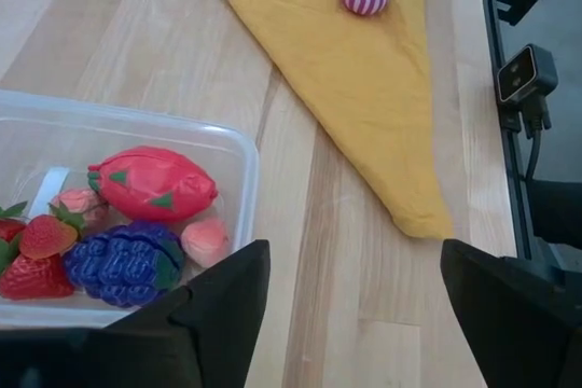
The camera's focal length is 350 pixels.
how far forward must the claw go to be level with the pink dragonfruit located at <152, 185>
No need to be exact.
9 centimeters
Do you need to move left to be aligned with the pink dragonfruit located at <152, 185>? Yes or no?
Yes
